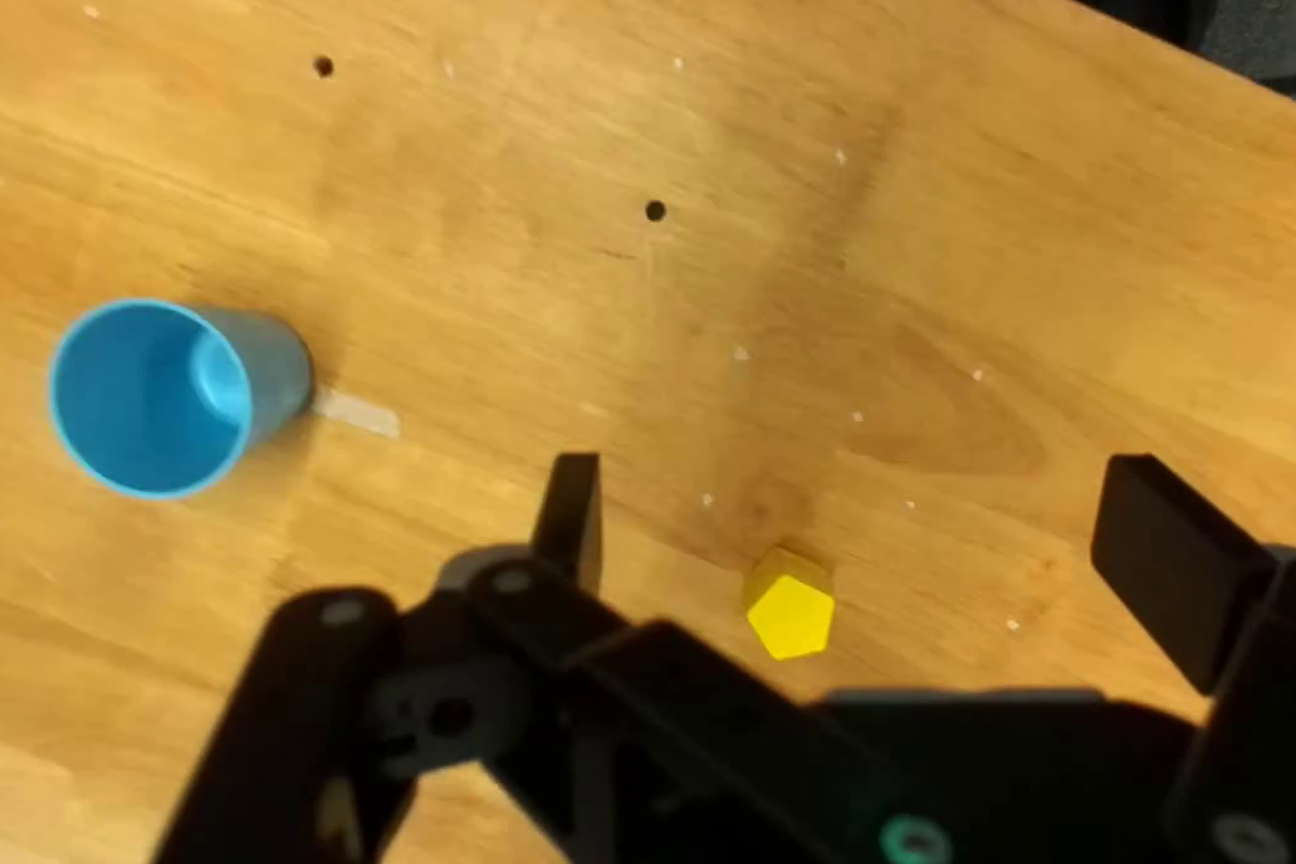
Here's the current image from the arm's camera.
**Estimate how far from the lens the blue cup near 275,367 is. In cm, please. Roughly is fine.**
about 39 centimeters

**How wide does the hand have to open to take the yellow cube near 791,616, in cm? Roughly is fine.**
about 4 centimeters

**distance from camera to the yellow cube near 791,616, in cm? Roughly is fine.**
about 41 centimeters

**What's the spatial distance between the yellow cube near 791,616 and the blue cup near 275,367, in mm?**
about 247 millimeters

